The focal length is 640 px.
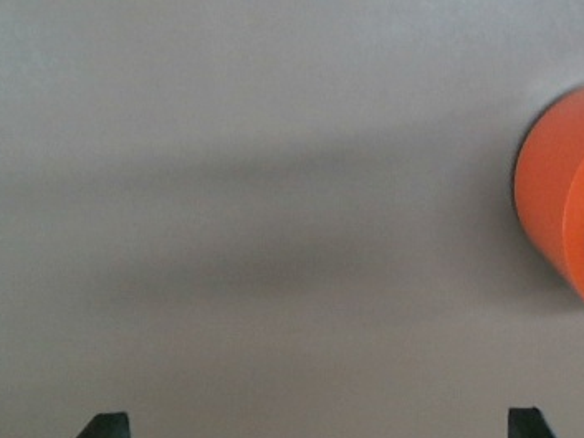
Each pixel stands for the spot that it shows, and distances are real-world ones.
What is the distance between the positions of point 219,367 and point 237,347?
29mm

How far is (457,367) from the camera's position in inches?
24.47

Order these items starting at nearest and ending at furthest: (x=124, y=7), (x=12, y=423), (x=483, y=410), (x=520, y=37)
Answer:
1. (x=520, y=37)
2. (x=124, y=7)
3. (x=483, y=410)
4. (x=12, y=423)

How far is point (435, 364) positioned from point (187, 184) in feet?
0.971

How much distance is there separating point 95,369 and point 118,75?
296 millimetres

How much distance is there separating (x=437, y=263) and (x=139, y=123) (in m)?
0.307

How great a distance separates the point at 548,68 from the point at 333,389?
36.9 centimetres

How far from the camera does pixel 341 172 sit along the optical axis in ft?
1.937

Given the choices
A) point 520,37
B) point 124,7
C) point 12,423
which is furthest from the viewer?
point 12,423

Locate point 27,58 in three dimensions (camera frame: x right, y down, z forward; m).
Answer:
(-0.240, -0.147, 0.605)

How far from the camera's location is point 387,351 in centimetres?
62.8

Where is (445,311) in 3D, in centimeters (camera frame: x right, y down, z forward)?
(14.9, 8.9, 61.0)

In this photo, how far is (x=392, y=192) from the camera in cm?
58.8

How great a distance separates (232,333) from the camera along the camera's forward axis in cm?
64.5

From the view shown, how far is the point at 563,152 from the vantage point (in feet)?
1.486

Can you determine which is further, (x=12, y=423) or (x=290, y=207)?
(x=12, y=423)

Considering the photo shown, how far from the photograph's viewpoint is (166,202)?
62.1 centimetres

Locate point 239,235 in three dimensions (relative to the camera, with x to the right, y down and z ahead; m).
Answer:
(-0.049, 0.015, 0.619)

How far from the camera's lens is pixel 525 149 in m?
0.542

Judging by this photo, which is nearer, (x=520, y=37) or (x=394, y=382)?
(x=520, y=37)

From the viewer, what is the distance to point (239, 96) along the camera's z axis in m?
0.586

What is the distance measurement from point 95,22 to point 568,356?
54.3 cm
